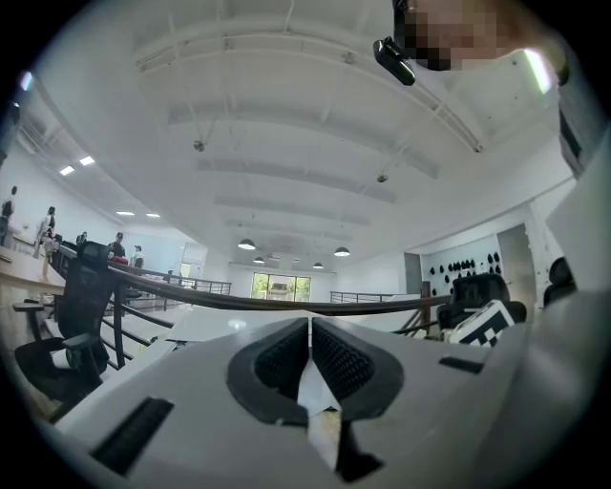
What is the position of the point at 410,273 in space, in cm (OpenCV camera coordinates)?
(333.7, 98.5, 404.2)

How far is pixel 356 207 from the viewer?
4419mm

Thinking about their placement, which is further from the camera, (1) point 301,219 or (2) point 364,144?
(1) point 301,219

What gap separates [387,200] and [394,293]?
2970mm

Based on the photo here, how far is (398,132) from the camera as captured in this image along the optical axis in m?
1.913

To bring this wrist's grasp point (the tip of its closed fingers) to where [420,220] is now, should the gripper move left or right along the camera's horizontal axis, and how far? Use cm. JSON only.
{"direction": "right", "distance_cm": 299.9}

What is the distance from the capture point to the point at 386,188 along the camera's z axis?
3472 mm

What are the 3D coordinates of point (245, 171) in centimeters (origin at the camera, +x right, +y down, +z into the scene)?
(-148.5, -174.2, 310.0)

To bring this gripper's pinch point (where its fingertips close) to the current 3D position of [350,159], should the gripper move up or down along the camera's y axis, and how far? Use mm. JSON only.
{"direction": "up", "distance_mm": 1857}

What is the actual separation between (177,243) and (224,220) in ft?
6.717

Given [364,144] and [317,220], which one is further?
[317,220]

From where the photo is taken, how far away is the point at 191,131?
1.884 m

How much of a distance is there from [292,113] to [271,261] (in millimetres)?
6044

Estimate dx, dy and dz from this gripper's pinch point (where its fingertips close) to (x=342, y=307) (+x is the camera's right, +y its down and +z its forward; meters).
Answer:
(0.201, 0.329, 0.696)

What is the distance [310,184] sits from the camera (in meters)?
3.617

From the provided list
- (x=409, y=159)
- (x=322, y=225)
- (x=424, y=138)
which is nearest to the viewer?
(x=424, y=138)

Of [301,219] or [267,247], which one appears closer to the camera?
[301,219]

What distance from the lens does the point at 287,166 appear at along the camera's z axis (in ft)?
10.206

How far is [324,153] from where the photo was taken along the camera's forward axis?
268.0cm

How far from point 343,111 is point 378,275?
198.28 inches

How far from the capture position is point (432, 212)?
2856 mm

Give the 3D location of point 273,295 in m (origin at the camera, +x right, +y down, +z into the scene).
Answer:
(-1.629, 2.516, 6.581)

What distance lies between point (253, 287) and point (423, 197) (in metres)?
7.362

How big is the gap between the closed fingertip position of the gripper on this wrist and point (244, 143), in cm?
341.9

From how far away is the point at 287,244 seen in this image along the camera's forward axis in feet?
22.474

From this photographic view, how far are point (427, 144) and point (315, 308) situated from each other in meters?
3.430

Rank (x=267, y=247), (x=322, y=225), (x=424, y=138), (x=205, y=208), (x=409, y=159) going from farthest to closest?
1. (x=267, y=247)
2. (x=322, y=225)
3. (x=205, y=208)
4. (x=409, y=159)
5. (x=424, y=138)
